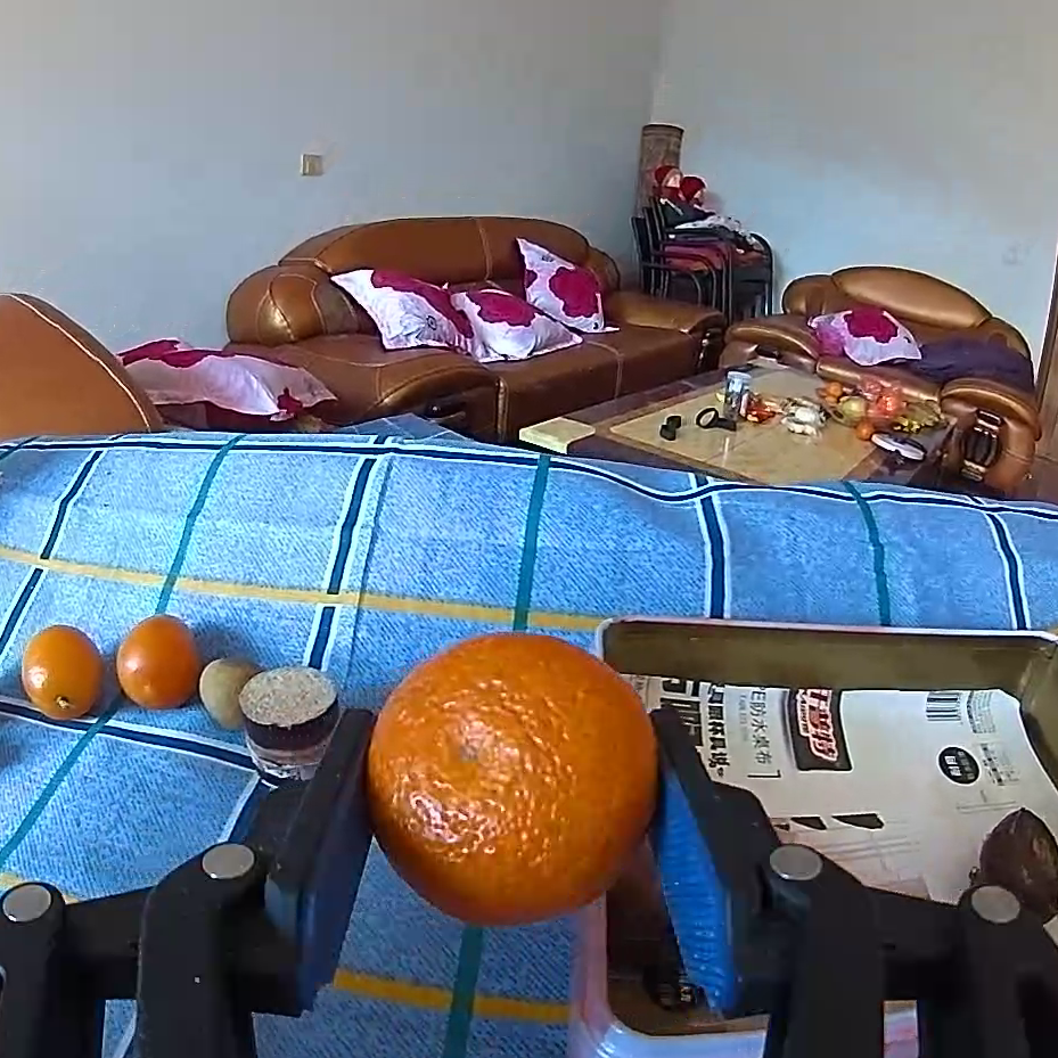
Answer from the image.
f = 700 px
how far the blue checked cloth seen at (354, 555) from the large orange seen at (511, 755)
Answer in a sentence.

As the crow flies, the blue checked cloth seen at (354, 555) to the large orange seen at (511, 755) is 210 mm.

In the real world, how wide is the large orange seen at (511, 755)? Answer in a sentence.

Edge to edge, the large orange seen at (511, 755) spans 42 mm.

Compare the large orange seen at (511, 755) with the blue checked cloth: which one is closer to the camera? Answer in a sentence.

Of the blue checked cloth and the large orange seen at (511, 755), the one nearer the lens is the large orange.

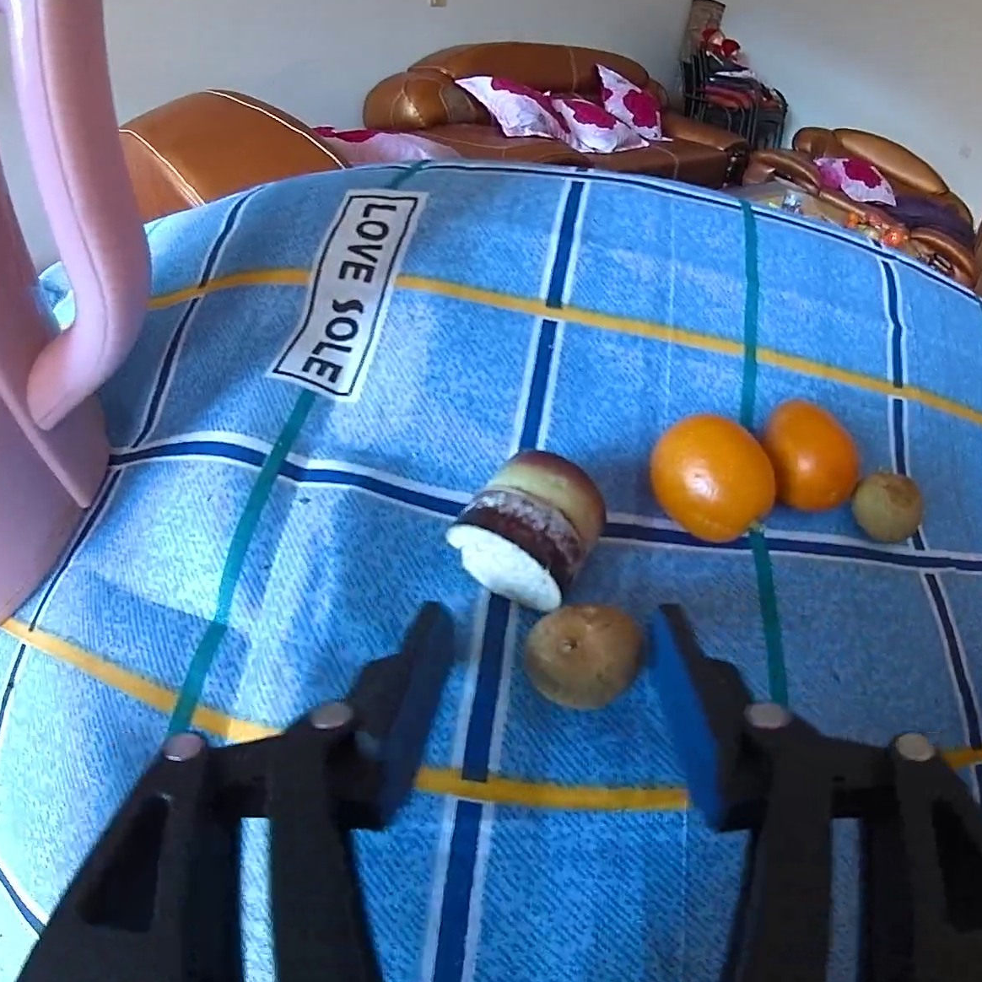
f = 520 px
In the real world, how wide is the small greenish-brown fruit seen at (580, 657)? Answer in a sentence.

Edge to edge, the small greenish-brown fruit seen at (580, 657) spans 26 mm.

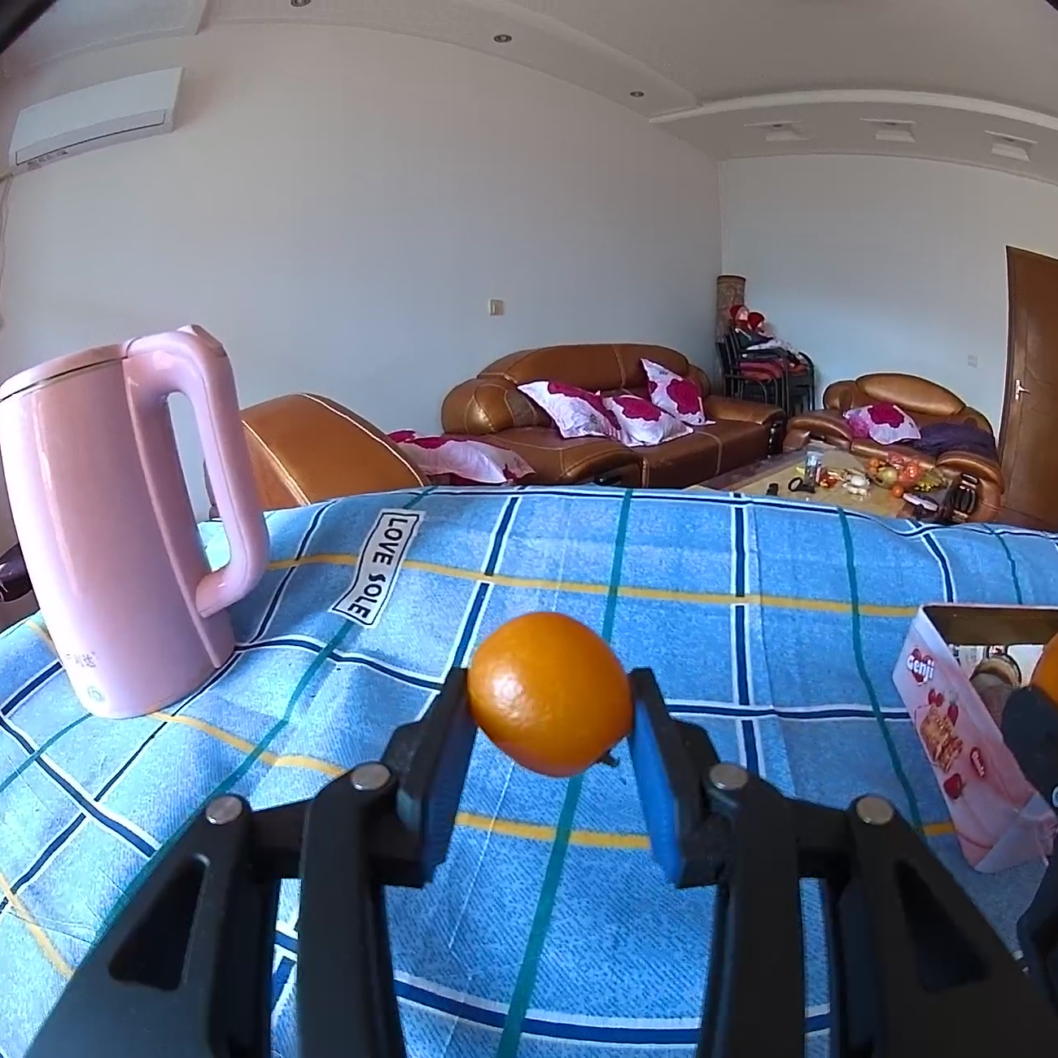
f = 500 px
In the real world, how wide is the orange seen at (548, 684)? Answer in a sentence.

Edge to edge, the orange seen at (548, 684) spans 36 mm.

